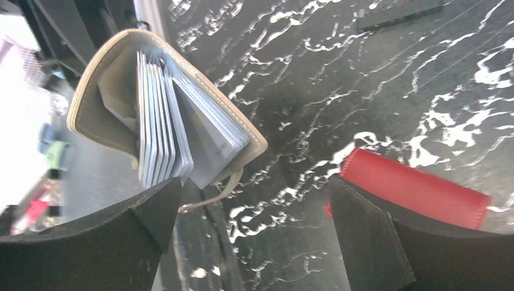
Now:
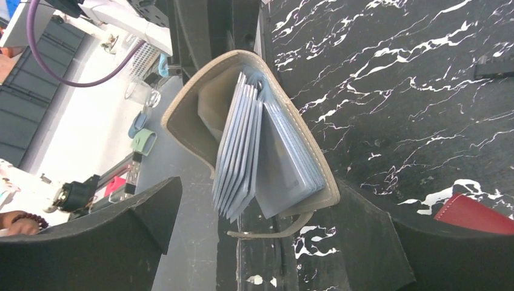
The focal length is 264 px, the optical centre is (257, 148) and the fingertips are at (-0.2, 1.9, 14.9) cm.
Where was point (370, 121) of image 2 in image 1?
[276, 91]
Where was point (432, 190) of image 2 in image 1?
[338, 148]
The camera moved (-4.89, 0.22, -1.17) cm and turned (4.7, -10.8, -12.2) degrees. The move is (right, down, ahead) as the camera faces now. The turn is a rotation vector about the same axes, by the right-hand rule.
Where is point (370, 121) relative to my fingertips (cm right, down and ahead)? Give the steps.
Match in image 1: (276, 91)
Lens distortion: small
Corrected for the turn = (276, 91) rotated by (-4.7, 10.8, 12.2) degrees = (336, 122)
Disparity in x = 336 − 370 = -34 px
Pixels from centre = 336 − 257 = 79 px
Depth = (focal length × move right − pixels from centre × move ahead) ÷ disparity = (264 × (-4.89) − 79 × (-1.17)) ÷ (-34) = (-1290.96 − (-92.43)) ÷ (-34) = -1198.53 ÷ (-34) = 35.3 cm
Right of the camera = (x − centre x) × depth ÷ focal length = (370 − 257) × 35.3 ÷ 264 = 15.1 cm
Down from the camera = (y − centre y) × depth ÷ focal length = (121 − 148) × 35.3 ÷ 264 = -3.6 cm
From the fingertips = (right, down, depth) − fingertips = (15.1, -3.6, 35.3) − (-0.2, 1.9, 14.9) = (15.3, -5.5, 20.4) cm
Between the fingers? no
